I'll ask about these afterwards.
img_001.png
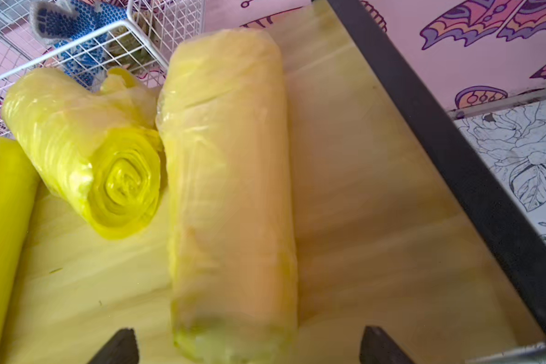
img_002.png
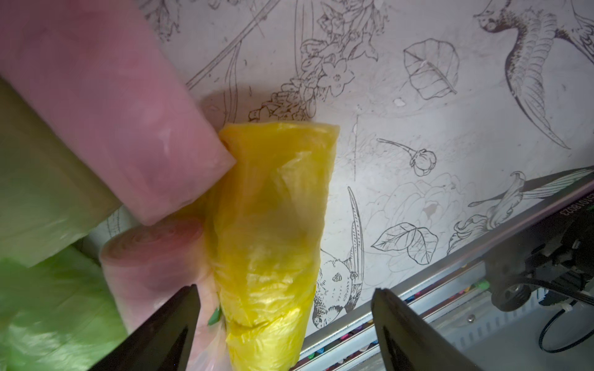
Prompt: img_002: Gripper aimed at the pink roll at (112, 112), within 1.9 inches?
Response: no

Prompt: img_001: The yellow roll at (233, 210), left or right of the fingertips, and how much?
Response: left 0.2 inches

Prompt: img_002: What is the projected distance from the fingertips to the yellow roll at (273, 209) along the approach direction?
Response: 0.7 inches

